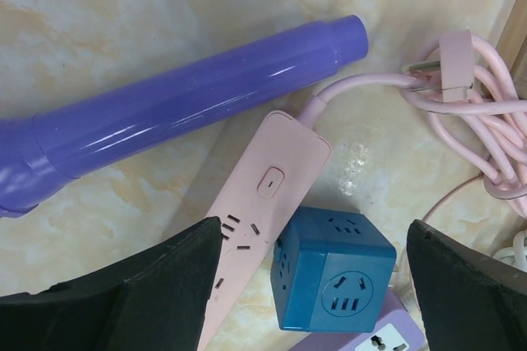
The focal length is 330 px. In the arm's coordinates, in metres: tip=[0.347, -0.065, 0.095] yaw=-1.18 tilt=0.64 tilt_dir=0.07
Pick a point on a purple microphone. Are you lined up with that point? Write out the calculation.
Purple microphone: pixel (40, 150)
Going straight down, the gripper lands at: (291, 195)
Error right in the picture ~ -0.120 m
Error up in the picture ~ 0.032 m
Picture right, in the arm's axes = (cos(yaw), sin(yaw)) = (cos(-1.18), sin(-1.18)) = (0.381, -0.925)
Picture up, in the arm's axes = (-sin(yaw), cos(yaw)) = (0.925, 0.381)
Move = error right * picture right + error up * picture up = -0.120 * (0.381, -0.925) + 0.032 * (0.925, 0.381) = (-0.016, 0.123) m
Goal = tip + move = (0.347, -0.065) + (-0.016, 0.123) = (0.331, 0.058) m
Length of the move = sqrt((-0.016)**2 + 0.123**2) = 0.124 m
Lined up (within 0.02 m)? 0.124 >= 0.02, so no
